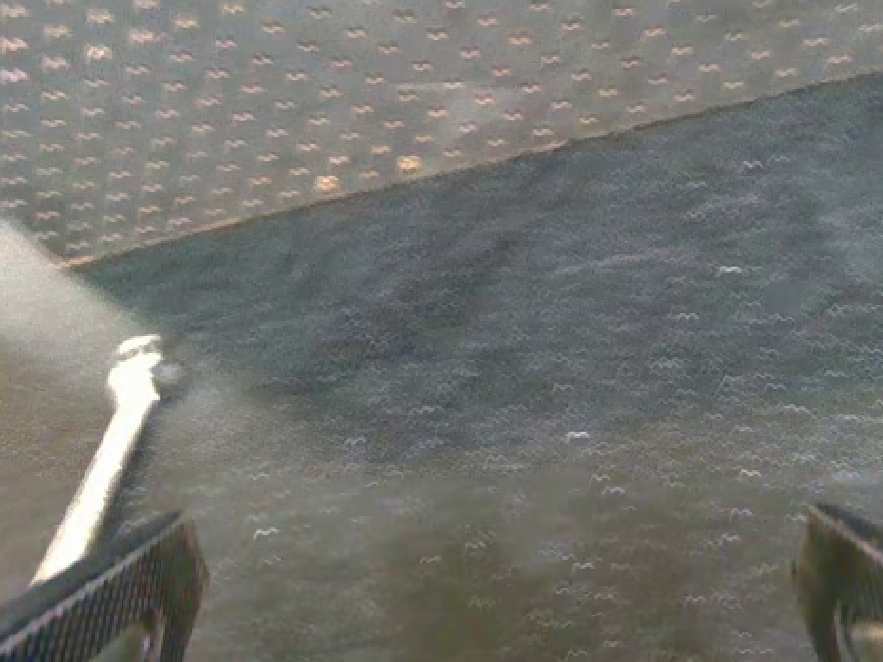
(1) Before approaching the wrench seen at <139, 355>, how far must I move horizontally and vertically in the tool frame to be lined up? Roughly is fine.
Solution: 20 centimetres to the left; 9 centimetres down.
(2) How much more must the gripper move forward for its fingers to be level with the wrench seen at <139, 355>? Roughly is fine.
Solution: About 21 centimetres.
